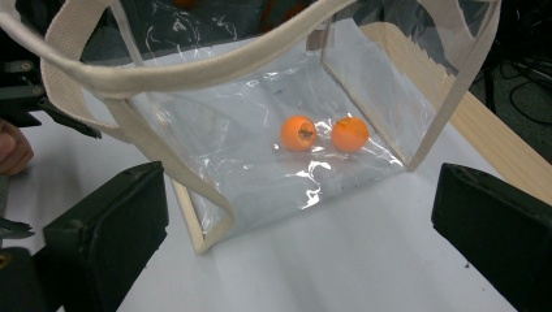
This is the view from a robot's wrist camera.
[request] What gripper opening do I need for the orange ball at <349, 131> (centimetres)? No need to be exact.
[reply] 4 cm
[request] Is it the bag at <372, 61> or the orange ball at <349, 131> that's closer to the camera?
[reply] the orange ball
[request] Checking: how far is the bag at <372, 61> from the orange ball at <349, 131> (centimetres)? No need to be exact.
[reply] 18 cm
